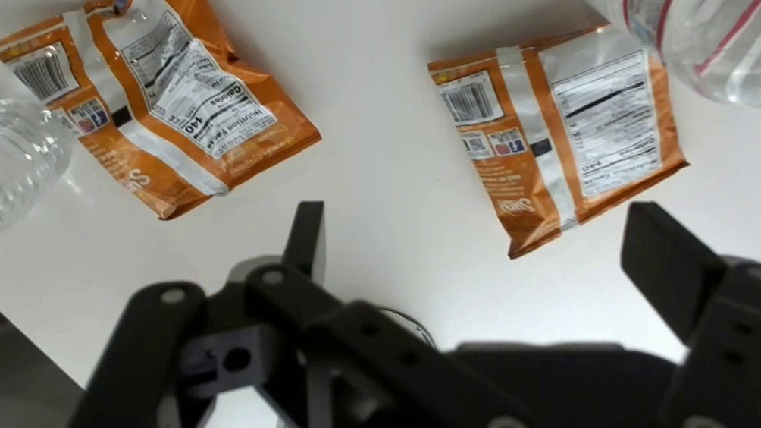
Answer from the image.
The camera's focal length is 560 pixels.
need width of the snack bag at <185, 119> -> 0.145 meters
